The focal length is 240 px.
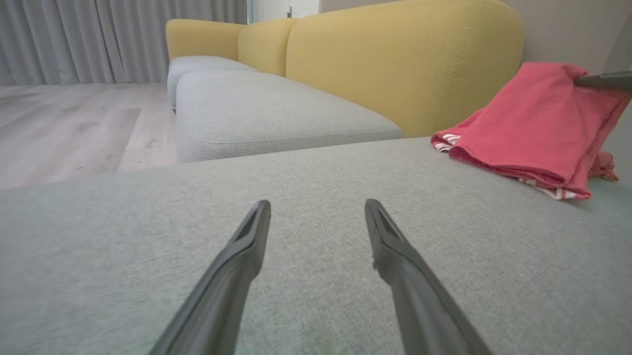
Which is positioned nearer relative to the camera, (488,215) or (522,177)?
(488,215)

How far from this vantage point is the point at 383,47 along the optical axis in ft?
2.433

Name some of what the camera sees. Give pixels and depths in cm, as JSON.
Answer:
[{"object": "yellow backrest", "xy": [395, 63], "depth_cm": 70.7}]

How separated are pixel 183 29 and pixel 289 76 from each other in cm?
141.4

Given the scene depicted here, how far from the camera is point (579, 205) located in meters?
0.241

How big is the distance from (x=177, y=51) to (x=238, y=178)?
8.317ft

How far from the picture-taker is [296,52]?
128.3 centimetres

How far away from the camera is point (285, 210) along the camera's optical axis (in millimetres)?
184

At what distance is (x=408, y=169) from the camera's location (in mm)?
274

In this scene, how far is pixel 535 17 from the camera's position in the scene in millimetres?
618

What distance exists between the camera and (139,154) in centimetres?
110.3

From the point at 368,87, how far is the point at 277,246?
79.4 centimetres

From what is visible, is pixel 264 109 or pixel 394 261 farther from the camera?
pixel 264 109

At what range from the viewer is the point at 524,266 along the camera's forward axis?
0.504 ft

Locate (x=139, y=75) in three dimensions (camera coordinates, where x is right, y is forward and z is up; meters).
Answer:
(-2.028, 2.701, 1.298)

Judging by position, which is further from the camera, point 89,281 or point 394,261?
point 89,281

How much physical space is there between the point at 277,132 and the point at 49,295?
1.365 feet

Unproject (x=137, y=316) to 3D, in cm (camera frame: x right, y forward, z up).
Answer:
(-8.1, 10.5, -5.9)
